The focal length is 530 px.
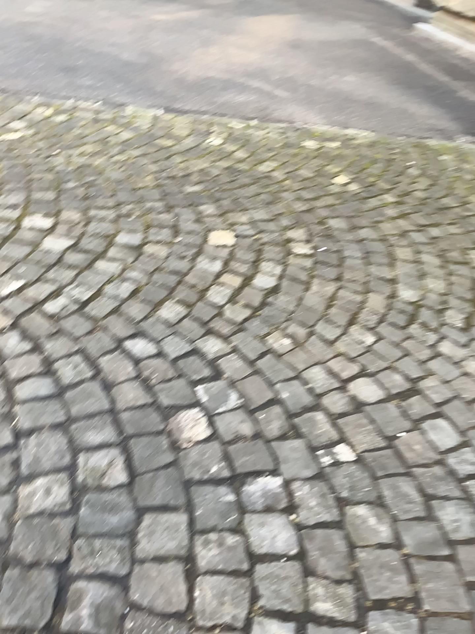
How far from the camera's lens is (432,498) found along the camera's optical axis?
1213 mm

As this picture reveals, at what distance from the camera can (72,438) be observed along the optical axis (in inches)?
45.8

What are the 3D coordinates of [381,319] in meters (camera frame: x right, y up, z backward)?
(0.48, -0.03, -1.75)

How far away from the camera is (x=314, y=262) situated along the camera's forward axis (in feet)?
6.49

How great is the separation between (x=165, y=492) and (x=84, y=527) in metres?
0.17

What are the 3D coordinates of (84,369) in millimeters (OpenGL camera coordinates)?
(-392, -151, -1352)

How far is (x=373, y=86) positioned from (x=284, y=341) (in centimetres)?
362

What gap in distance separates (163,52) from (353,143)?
1977mm

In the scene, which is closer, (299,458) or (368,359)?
(299,458)

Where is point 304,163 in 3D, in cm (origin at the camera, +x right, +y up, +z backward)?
(36, 78, -281)

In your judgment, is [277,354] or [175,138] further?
[175,138]

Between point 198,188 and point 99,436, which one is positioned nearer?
point 99,436

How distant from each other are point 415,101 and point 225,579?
4365 millimetres

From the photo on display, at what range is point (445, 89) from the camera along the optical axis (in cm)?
499

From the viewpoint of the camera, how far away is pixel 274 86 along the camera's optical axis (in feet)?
12.7

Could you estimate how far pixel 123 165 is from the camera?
2424 millimetres

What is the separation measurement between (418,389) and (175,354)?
2.31 ft

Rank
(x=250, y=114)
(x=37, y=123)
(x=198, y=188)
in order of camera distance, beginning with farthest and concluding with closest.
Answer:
1. (x=250, y=114)
2. (x=37, y=123)
3. (x=198, y=188)

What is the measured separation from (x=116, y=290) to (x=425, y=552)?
1.11 meters

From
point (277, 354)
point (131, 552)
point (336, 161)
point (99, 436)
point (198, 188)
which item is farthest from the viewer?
point (336, 161)

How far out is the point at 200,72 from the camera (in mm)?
4004

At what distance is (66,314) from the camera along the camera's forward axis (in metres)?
1.52

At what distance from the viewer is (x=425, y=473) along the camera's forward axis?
4.15ft
